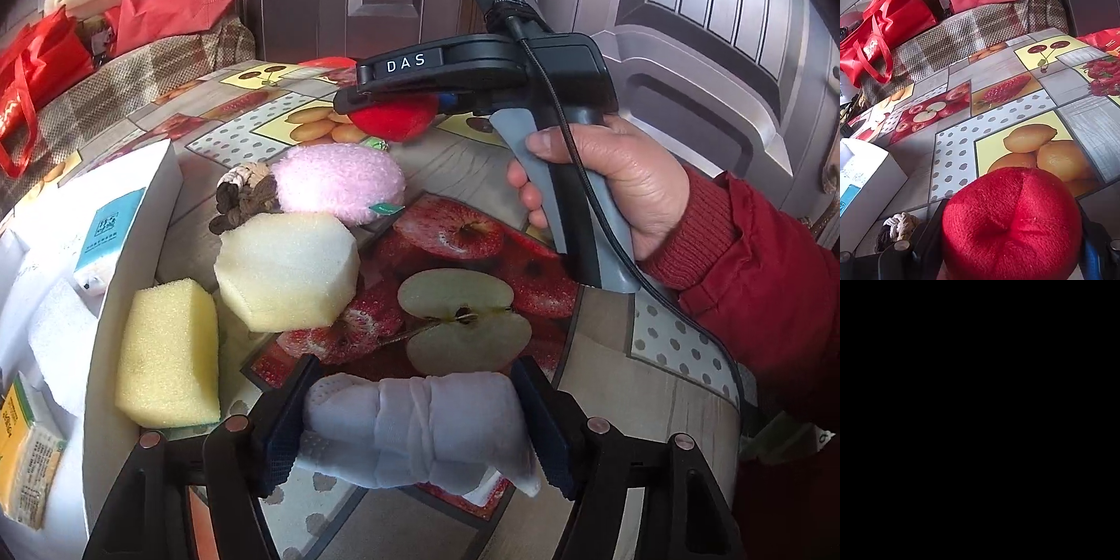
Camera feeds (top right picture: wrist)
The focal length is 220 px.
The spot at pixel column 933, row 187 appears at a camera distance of 22.4 cm.
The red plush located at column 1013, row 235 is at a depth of 7.7 cm.
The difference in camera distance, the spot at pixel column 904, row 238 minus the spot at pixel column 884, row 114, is -35.6 cm.
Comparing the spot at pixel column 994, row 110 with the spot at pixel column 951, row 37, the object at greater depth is the spot at pixel column 951, row 37.
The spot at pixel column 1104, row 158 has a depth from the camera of 15.1 cm.
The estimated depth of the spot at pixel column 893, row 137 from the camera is 36.9 cm.
